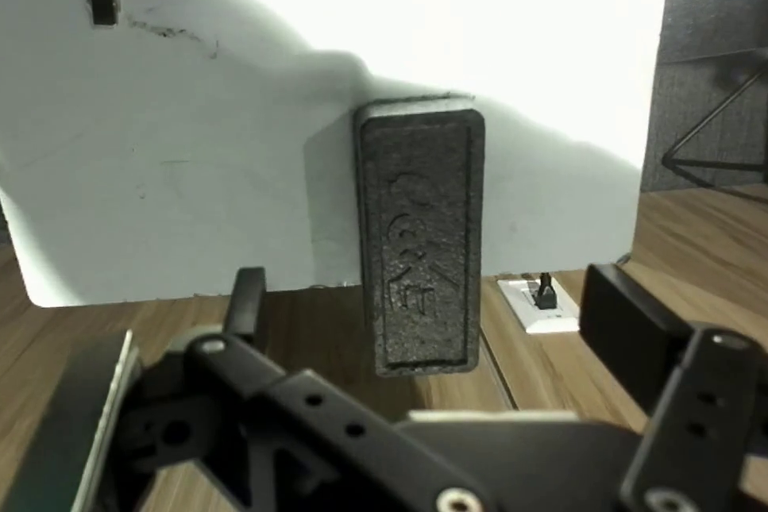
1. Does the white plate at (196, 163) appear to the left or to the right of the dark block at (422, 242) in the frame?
left
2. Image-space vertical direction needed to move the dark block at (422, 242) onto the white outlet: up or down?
down
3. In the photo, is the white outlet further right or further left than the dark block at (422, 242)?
right
